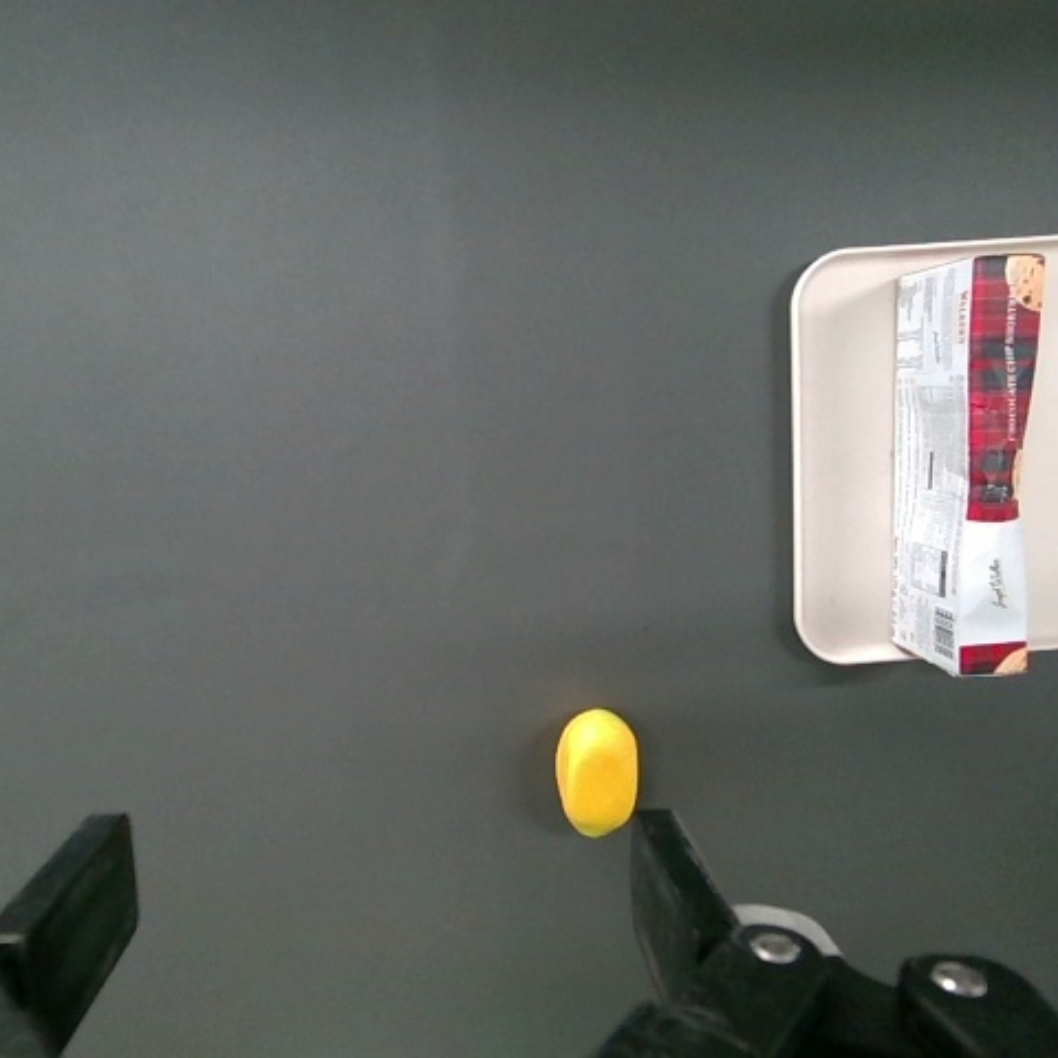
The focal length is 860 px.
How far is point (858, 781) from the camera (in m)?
0.59
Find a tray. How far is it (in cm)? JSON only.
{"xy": [840, 441], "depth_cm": 55.4}
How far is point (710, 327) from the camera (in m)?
0.54
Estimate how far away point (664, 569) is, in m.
0.56
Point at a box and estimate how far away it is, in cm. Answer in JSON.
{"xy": [966, 463], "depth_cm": 49.9}
